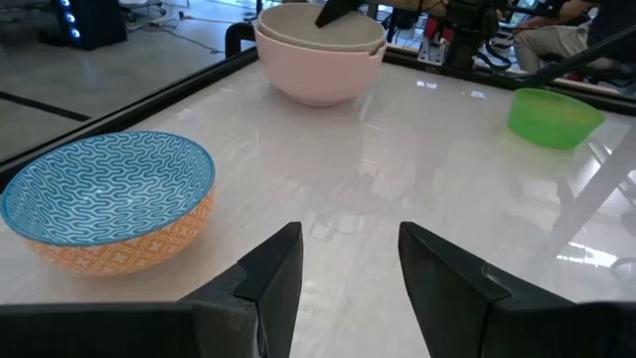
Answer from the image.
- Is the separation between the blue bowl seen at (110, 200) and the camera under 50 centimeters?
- Yes.
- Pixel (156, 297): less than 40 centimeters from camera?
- Yes.
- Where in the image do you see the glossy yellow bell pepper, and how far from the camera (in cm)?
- I can't answer that: there isn't a glossy yellow bell pepper in the photo.
